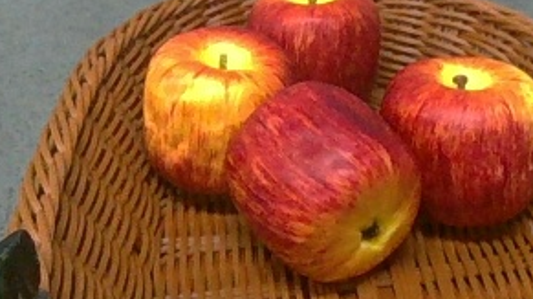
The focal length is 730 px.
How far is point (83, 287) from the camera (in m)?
0.24
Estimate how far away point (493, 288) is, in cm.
29.0
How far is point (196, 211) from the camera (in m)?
0.33
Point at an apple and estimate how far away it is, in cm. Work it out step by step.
Location: (323, 177)
Edges: (257, 108), (388, 254)
Apparent span = sqrt((388 - 257)^2 + (254 - 108)^2) = 196 px
Physical span: about 7.3 cm
Distance from the camera = focal length * physical span / apparent span = 730 * 7.3 / 196 = 27.2 cm
